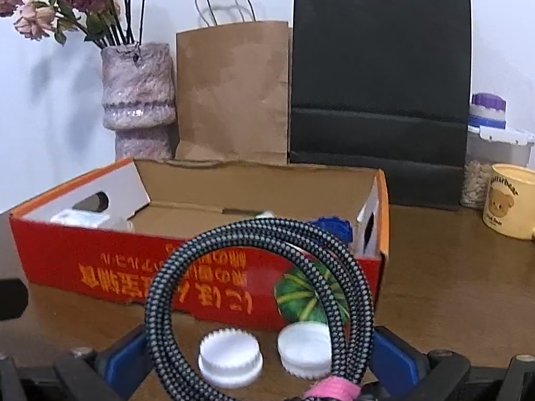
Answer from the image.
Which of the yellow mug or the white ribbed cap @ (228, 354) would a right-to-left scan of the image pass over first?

the yellow mug

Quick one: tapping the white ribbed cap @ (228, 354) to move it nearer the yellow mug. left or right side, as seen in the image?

left

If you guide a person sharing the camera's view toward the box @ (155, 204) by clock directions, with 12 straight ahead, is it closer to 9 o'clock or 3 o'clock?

9 o'clock

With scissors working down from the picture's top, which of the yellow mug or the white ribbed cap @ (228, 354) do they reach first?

the yellow mug

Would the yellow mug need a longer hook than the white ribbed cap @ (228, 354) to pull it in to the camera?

yes

